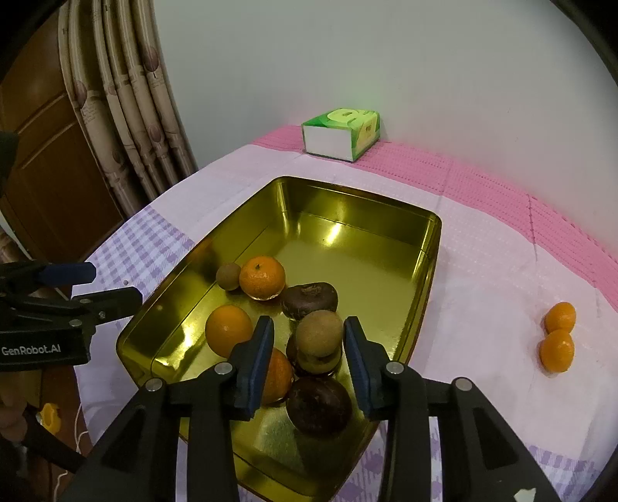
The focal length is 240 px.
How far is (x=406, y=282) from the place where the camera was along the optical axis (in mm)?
195

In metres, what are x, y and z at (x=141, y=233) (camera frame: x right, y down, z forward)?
(-0.250, -0.043, 0.295)

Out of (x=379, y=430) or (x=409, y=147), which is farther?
(x=409, y=147)

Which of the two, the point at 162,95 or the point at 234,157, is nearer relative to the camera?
the point at 234,157

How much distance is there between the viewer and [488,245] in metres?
0.213

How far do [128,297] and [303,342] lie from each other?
112 mm

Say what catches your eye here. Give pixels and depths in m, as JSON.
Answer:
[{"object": "gold metal tin", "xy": [433, 247], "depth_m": 0.169}, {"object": "brown fruit", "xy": [320, 333], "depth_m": 0.112}]

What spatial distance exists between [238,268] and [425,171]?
0.313 m

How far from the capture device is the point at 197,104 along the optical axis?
680 millimetres

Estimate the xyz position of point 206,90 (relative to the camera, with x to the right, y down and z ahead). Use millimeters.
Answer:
(-342, -579, 601)

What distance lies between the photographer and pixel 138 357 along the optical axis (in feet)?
0.474

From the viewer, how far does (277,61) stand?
16.00 inches

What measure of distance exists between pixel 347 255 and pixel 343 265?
13mm

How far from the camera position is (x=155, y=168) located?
84.7cm

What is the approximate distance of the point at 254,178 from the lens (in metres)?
0.347

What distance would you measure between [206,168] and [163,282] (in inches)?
12.88

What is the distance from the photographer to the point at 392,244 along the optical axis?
8.81 inches

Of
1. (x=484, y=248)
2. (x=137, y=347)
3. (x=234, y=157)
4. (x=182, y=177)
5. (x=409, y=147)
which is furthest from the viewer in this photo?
(x=182, y=177)
